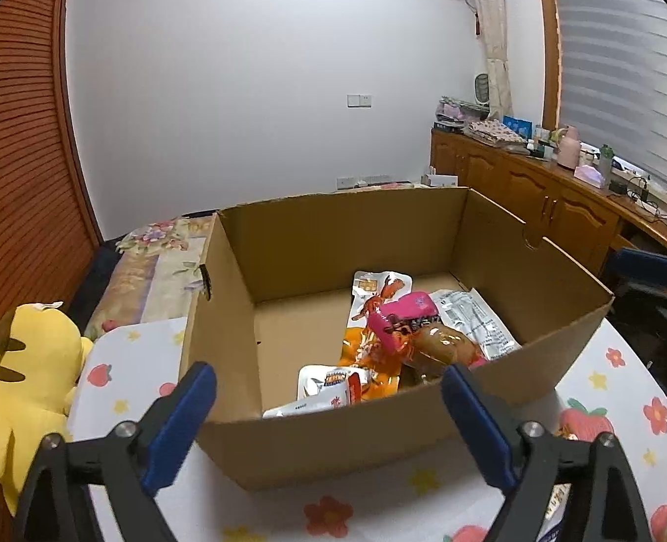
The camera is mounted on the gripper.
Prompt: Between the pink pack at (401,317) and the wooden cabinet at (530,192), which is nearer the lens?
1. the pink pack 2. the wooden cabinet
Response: 1

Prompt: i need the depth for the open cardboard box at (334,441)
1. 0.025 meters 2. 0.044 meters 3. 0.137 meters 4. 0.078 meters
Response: 3

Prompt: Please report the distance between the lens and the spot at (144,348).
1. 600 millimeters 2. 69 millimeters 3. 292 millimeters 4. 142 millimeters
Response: 3

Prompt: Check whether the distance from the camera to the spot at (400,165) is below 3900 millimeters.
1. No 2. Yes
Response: 2

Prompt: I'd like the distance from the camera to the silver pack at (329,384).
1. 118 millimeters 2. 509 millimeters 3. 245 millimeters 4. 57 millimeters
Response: 3

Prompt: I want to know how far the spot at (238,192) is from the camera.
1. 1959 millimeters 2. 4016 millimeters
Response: 1

